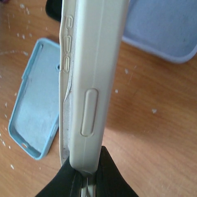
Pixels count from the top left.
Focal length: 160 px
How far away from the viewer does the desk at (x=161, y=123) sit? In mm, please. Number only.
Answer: 157
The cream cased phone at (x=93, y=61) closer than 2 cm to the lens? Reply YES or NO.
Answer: NO.
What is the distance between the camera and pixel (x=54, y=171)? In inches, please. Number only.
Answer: 8.4
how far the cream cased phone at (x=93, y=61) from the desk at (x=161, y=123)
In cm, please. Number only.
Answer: 13.1
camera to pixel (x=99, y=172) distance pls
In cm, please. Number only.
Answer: 6.9
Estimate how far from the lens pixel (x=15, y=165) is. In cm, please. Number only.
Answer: 24.5
